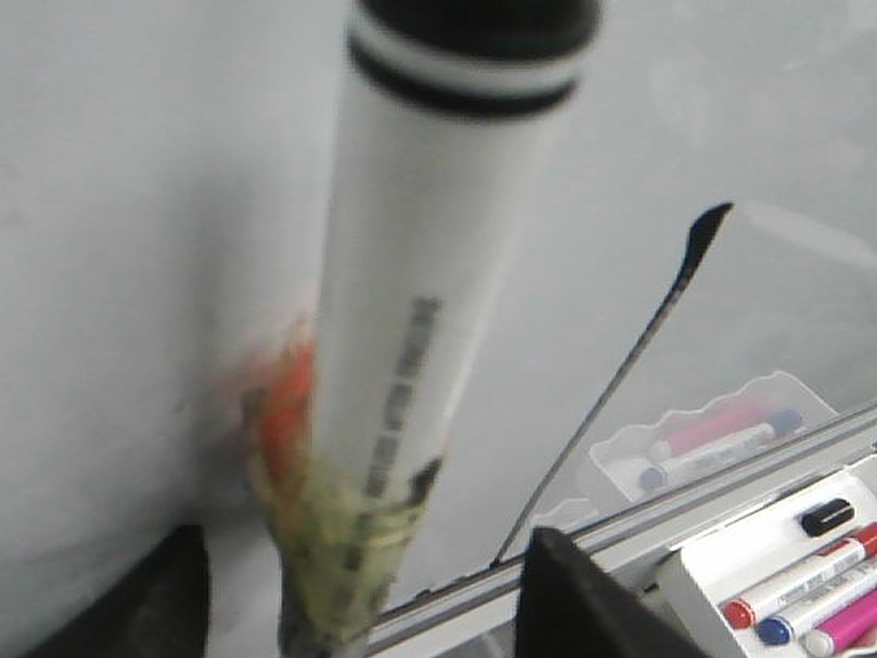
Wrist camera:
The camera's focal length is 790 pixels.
How far the fingers are from the marker at (792,583)? Use centimeters. -> 42.6
